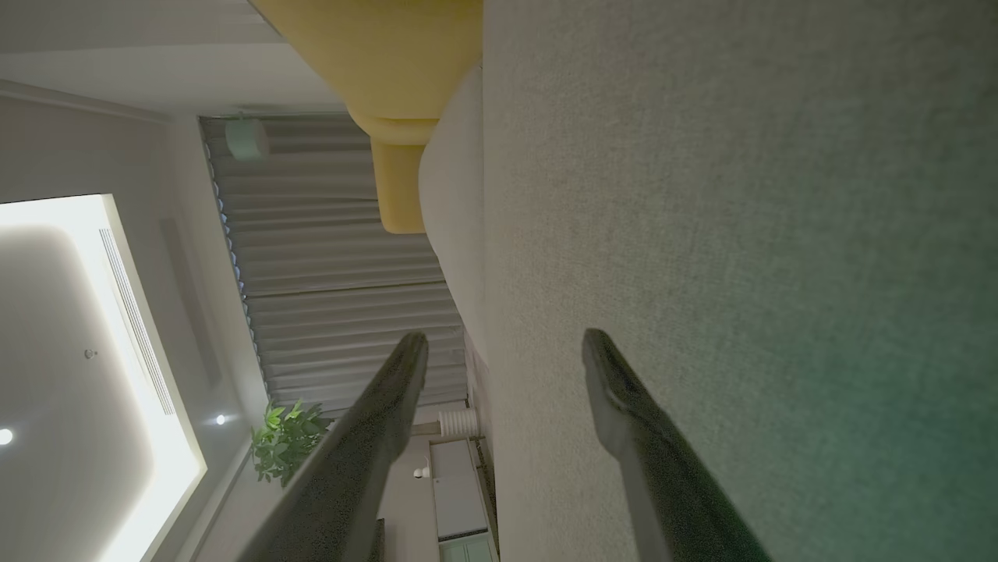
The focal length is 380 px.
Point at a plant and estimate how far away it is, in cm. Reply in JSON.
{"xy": [284, 440], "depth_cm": 312.8}
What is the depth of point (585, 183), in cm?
16.4
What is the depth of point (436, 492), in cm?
272.0
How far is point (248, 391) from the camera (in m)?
3.80
